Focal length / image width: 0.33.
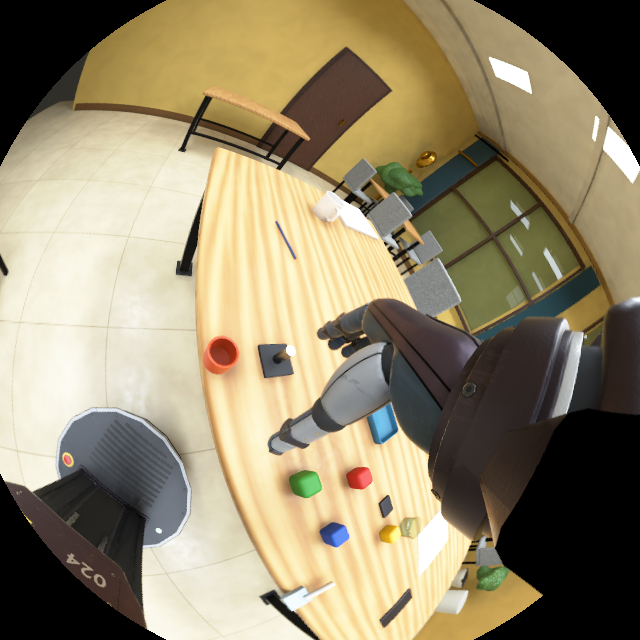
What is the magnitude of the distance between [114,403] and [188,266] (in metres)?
0.818

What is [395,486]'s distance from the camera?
1.322 ft

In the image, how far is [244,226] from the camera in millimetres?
475

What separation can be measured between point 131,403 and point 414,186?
14.868ft

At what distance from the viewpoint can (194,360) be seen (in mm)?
913

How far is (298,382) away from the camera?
384 millimetres

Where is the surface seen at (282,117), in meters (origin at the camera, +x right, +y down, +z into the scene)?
(-0.459, -2.478, 1.752)

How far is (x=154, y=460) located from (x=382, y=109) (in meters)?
4.661

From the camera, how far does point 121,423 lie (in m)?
0.418

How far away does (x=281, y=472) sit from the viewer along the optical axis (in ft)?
0.910

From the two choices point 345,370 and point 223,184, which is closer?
point 345,370

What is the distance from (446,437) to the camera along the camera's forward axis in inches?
1.43

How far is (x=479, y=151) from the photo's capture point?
8.200ft

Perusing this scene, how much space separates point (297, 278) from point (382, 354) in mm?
460

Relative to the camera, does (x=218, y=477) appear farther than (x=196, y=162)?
No

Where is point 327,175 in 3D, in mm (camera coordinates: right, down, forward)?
(145, -2790, 3477)

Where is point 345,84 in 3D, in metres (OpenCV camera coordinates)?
(0.373, -3.449, 1.731)

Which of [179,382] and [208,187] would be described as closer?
[208,187]

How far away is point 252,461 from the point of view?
26.0cm

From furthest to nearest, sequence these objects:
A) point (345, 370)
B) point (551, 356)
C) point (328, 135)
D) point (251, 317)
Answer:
1. point (328, 135)
2. point (251, 317)
3. point (345, 370)
4. point (551, 356)

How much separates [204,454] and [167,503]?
353 mm

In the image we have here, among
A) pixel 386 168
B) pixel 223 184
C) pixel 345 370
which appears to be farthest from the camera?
pixel 386 168

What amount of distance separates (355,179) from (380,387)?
3.404m
